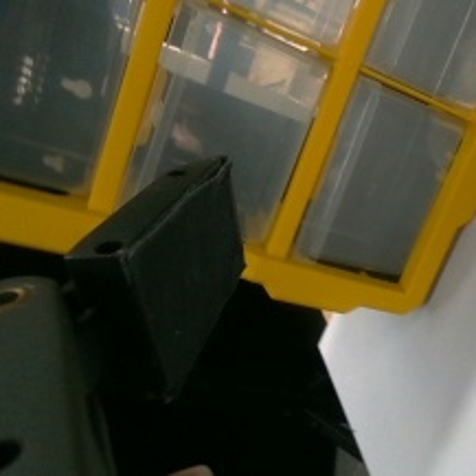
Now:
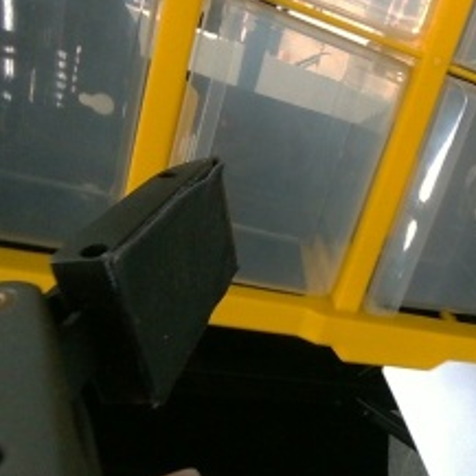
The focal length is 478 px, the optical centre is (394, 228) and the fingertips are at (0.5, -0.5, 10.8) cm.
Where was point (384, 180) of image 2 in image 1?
[308, 155]
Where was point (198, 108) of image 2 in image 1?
[163, 92]
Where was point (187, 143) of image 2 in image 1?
[152, 119]
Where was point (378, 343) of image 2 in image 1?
[302, 285]
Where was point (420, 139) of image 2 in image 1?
[336, 124]
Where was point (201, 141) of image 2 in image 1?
[163, 119]
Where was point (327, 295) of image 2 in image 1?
[262, 243]
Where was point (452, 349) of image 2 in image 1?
[364, 297]
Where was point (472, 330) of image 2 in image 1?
[382, 283]
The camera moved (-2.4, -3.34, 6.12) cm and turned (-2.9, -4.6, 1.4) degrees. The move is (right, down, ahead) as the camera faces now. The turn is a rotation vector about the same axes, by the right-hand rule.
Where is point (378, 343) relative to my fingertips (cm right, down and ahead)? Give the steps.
In image 1: (302, 285)
Lens distortion: small
Corrected for the turn = (302, 285) rotated by (2.9, 4.6, -1.4) degrees = (343, 262)
Parallax in y = 262 - 343 = -81 px
Pixels from centre = 262 - 228 = 34 px
Depth = (focal length × move down - pixels from centre × move ahead) / parallax = (478 × (-3.34) - 34 × 6.12) / (-81) = (-1596.52 - 208.08) / (-81) = -1804.6 / (-81) = 22.3 cm
Right of the camera = (x - centre x) × depth / focal length = (378 - 394) × 22.3 / 478 = -0.7 cm
Down from the camera = (y - centre y) × depth / focal length = (343 - 228) × 22.3 / 478 = 5.4 cm
From the fingertips = (right, down, depth) - fingertips = (-0.7, 5.4, 22.3) - (0.5, -0.5, 10.8) = (-1.2, 5.9, 11.5) cm
Between the fingers? no
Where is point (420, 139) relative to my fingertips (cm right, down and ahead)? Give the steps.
In image 1: (336, 124)
Lens distortion: small
Corrected for the turn = (336, 124) rotated by (2.9, 4.6, -1.4) degrees = (371, 100)
Parallax in x = 371 - 420 = -49 px
Pixels from centre = 371 - 394 = -23 px
Depth = (focal length × move right - pixels from centre × move ahead) / parallax = (478 × (-2.4) - (-23) × 6.12) / (-49) = (-1147.2 - (-140.76)) / (-49) = -1006.44 / (-49) = 20.5 cm
Right of the camera = (x - centre x) × depth / focal length = (420 - 394) × 20.5 / 478 = 1.1 cm
Down from the camera = (y - centre y) × depth / focal length = (139 - 228) × 20.5 / 478 = -3.8 cm
From the fingertips = (right, down, depth) - fingertips = (1.1, -3.8, 20.5) - (0.5, -0.5, 10.8) = (0.6, -3.3, 9.7) cm
Between the fingers? no
